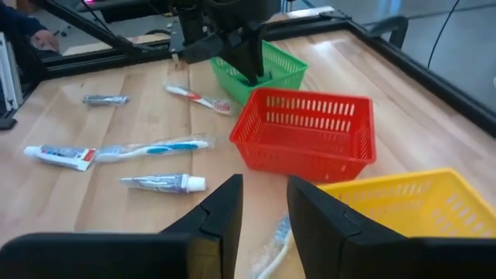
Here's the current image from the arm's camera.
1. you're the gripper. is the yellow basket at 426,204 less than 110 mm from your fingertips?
nope
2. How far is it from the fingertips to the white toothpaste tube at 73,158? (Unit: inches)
That's about 13.8 in.
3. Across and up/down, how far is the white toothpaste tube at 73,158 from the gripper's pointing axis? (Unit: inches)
Move 10.0 in left and 3.6 in down.
